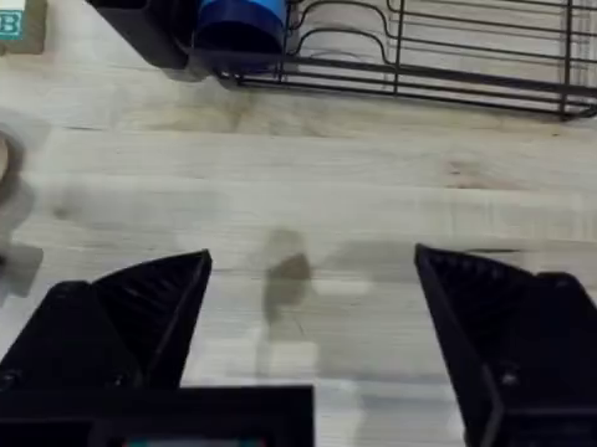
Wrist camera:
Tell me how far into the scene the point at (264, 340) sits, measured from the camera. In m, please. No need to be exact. 0.42
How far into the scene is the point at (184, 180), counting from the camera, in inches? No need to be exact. 17
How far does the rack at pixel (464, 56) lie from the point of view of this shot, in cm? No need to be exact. 45
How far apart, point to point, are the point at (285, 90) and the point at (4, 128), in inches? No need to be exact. 11
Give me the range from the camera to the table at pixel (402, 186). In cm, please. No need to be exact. 44
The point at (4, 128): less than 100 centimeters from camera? yes
